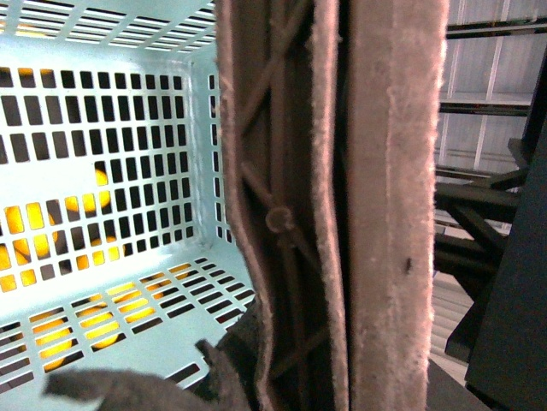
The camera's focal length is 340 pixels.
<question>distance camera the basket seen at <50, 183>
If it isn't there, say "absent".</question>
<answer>0.277 metres</answer>
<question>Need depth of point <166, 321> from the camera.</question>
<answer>0.276 metres</answer>
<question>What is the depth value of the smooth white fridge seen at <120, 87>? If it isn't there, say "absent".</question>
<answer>absent</answer>
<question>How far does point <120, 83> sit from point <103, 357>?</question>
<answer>0.223 metres</answer>
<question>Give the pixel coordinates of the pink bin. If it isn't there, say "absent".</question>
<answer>absent</answer>
